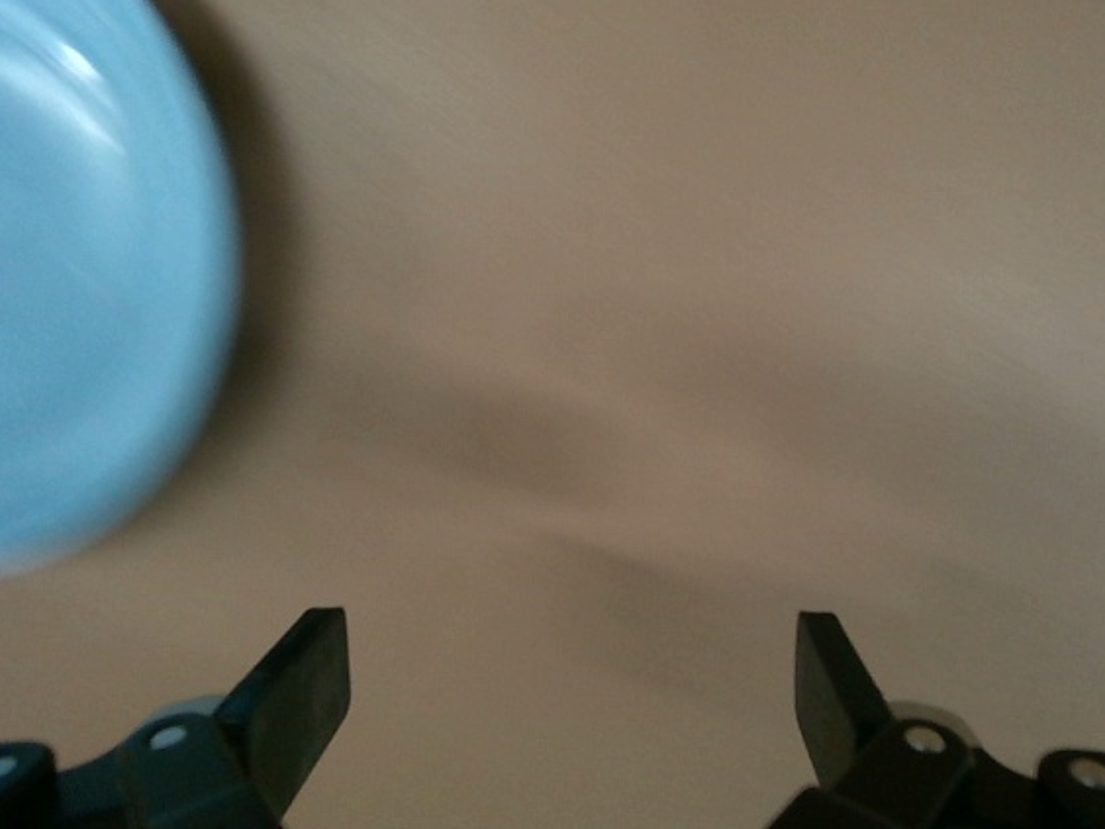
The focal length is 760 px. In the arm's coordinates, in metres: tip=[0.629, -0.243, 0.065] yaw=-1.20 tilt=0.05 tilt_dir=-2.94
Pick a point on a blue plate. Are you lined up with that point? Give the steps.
Blue plate: at (110, 206)
Where the gripper would land: (588, 537)
Offset right in the picture ≈ -0.132 m
Offset up in the picture ≈ 0.102 m
Picture right, in the arm's axes = (cos(yaw), sin(yaw)) = (cos(-1.20), sin(-1.20)) = (0.362, -0.932)
Picture up, in the arm's axes = (-sin(yaw), cos(yaw)) = (0.932, 0.362)
Move = offset right * picture right + offset up * picture up = -0.132 * (0.362, -0.932) + 0.102 * (0.932, 0.362) = (0.047, 0.160) m
Target = tip + move = (0.629, -0.243) + (0.047, 0.160) = (0.676, -0.083) m
Length of the move = sqrt(0.047^2 + 0.160^2) = 0.167 m
Lined up (within 0.02 m)? 0.167 >= 0.02, so no
